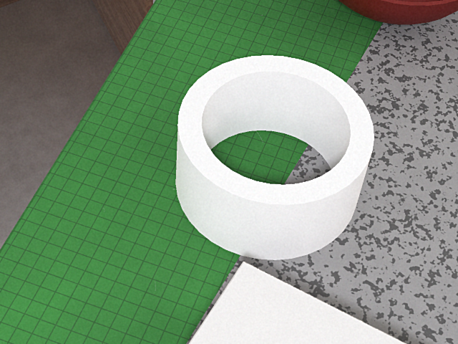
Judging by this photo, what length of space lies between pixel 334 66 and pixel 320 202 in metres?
0.148

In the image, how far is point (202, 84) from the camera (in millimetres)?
492

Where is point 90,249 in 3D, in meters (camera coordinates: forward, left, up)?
(0.482, 0.071, -0.040)

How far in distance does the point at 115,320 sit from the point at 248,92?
0.469ft

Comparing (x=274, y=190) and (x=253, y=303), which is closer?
(x=253, y=303)

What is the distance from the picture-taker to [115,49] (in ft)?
5.809

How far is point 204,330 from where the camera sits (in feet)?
1.344

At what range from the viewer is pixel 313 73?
0.503 meters

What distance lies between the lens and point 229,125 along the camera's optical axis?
52.6 cm

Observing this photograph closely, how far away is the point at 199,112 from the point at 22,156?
116.7cm

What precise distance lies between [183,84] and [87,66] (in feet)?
3.980

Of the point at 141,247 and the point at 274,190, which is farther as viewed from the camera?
the point at 141,247

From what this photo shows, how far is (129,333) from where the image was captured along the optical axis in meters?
0.454

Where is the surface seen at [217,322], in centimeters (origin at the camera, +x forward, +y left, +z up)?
(41.2, 0.5, -6.6)

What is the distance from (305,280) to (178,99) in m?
0.138

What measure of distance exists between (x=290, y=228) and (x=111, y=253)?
3.67 inches

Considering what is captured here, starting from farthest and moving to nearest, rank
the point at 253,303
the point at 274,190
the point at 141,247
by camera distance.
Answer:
the point at 141,247 → the point at 274,190 → the point at 253,303

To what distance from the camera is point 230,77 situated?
19.56 inches

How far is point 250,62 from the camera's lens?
1.655ft

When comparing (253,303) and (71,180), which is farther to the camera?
(71,180)

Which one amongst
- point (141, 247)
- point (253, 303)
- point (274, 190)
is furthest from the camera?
point (141, 247)

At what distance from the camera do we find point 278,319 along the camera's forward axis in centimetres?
41.6

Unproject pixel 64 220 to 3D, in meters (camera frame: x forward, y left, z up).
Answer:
(0.492, 0.086, -0.025)
